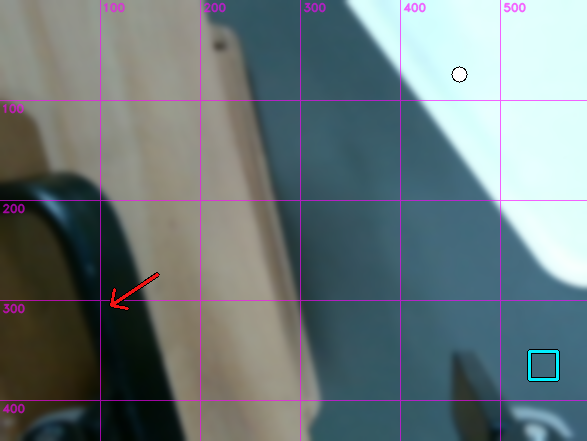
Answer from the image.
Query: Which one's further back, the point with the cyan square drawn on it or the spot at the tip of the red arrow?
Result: the point with the cyan square drawn on it
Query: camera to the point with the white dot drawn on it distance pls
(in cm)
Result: ~31.0 cm
